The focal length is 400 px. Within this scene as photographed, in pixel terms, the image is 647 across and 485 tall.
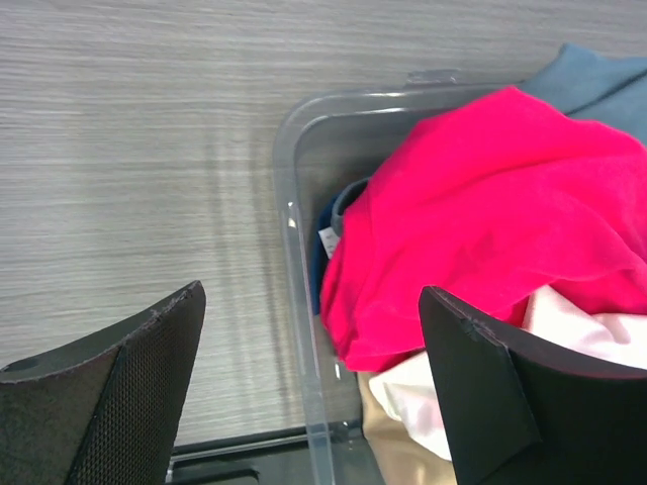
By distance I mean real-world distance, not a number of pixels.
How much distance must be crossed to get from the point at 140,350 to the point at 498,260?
0.208 m

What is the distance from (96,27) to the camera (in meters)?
0.291

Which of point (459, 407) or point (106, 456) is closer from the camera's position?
point (106, 456)

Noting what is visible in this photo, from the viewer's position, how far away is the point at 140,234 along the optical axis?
0.307 meters

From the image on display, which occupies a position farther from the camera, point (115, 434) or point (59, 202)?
point (59, 202)

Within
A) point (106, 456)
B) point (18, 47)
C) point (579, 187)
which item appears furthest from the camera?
point (18, 47)

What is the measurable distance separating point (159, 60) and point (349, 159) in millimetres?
168

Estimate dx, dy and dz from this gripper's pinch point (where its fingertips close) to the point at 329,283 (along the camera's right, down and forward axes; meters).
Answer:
(0.007, 0.011, 0.148)

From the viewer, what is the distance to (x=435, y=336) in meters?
0.132

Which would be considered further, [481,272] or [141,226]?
[141,226]

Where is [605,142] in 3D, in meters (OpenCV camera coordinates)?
(0.177, -0.064, 0.248)

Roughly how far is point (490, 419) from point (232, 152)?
27.9 centimetres

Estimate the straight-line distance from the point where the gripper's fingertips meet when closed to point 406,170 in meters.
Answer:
0.135

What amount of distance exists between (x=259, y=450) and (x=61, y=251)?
0.228 metres

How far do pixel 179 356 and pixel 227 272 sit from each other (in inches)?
8.12

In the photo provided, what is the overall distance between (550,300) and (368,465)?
0.223 m

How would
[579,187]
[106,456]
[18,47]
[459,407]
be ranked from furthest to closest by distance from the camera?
[18,47] > [579,187] > [459,407] > [106,456]

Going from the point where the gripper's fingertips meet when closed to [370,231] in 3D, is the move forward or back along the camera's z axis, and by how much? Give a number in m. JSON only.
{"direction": "forward", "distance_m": 0.111}

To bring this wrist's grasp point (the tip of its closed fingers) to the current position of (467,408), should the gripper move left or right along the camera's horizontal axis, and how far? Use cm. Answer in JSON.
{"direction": "right", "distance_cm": 4.1}

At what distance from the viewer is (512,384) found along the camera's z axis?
0.082 metres

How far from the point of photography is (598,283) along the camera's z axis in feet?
0.854

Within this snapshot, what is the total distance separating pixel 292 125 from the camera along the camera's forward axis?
243mm

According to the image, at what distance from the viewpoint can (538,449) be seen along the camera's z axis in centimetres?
7.3

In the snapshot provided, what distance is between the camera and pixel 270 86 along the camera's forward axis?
0.323 metres

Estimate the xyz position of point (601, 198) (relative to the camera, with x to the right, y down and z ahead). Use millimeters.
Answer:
(172, -29, 244)

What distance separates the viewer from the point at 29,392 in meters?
0.058

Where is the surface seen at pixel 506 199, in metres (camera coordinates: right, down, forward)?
(0.110, -0.027, 0.238)
